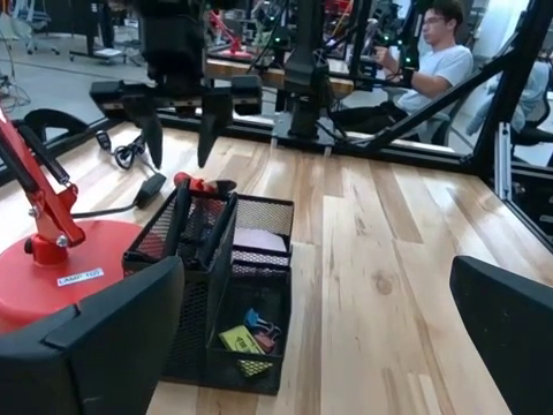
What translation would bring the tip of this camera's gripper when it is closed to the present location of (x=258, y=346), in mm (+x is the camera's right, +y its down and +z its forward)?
(-28, 90, 186)

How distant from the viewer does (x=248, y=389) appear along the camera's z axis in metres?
0.267

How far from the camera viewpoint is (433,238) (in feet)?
1.637

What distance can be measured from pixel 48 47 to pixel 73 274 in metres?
5.824

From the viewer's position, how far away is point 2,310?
0.932ft

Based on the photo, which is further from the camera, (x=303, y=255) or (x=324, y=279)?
(x=303, y=255)

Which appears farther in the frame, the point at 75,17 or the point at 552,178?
the point at 75,17

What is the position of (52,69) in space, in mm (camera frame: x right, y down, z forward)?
(-2461, -1516, 4189)

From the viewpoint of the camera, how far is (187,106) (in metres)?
0.417

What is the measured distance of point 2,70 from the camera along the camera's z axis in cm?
376.7

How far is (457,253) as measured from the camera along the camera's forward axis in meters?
0.472

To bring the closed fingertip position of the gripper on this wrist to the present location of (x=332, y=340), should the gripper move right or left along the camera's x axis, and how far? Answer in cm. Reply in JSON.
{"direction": "right", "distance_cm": 3.4}

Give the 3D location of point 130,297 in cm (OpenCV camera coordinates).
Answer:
(-3.0, 1.9, 7.8)

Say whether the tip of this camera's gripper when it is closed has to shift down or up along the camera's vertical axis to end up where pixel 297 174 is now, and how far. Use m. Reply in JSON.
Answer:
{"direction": "up", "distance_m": 0.076}

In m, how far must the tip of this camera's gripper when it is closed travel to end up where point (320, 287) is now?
0.282

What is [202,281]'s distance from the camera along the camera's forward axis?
0.237 m

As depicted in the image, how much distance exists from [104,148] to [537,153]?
3529 mm

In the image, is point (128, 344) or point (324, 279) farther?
point (324, 279)

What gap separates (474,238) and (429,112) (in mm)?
293

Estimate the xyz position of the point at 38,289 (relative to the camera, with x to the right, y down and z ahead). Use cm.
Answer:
(-18.9, 6.6, 30.1)

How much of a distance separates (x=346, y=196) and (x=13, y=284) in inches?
17.09

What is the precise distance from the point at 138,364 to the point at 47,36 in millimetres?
6225

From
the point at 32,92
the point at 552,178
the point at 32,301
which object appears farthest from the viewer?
the point at 32,92

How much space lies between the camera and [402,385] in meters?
0.286

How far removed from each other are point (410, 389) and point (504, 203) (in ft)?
1.576

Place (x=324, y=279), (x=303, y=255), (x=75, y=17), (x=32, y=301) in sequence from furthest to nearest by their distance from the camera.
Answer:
(x=75, y=17) → (x=303, y=255) → (x=324, y=279) → (x=32, y=301)

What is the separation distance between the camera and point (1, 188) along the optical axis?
0.488m
